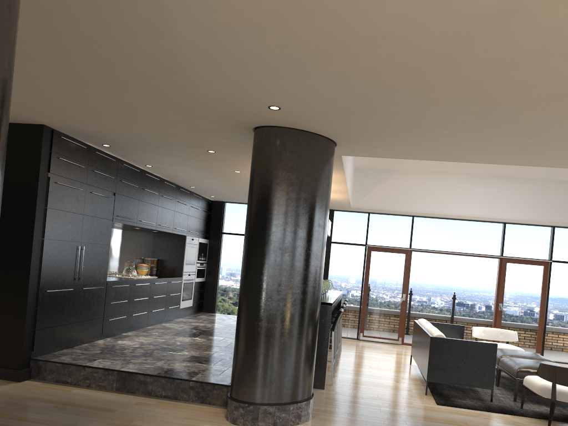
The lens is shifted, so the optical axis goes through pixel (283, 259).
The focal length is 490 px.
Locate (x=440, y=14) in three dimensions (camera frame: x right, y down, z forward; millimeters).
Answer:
(728, -1143, 2282)

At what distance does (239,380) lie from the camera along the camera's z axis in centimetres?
447

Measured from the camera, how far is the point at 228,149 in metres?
5.58

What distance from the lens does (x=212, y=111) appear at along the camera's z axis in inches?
164

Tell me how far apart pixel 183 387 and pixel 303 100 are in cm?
309

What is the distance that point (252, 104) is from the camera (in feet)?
12.7

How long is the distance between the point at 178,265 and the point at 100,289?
120 inches

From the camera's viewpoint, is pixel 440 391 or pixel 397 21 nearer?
pixel 397 21

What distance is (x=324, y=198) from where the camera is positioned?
15.5 ft

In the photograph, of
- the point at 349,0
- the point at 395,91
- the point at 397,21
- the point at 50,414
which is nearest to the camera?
the point at 349,0

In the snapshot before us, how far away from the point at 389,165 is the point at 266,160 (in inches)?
228

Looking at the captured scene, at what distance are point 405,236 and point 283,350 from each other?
657cm

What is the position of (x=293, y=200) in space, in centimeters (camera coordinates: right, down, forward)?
(9, -54, 447)

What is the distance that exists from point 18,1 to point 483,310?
12173mm

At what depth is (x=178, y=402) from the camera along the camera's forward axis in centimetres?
497

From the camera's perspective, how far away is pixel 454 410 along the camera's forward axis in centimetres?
561

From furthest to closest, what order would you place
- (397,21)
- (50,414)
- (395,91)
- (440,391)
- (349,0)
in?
(440,391)
(50,414)
(395,91)
(397,21)
(349,0)

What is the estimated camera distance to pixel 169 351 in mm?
6330

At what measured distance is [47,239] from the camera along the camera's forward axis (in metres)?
5.38

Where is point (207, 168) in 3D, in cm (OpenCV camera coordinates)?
(-109, -130, 693)

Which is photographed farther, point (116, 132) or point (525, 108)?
point (116, 132)

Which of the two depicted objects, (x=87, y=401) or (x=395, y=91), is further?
(x=87, y=401)

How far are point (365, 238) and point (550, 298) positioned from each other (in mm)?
3894
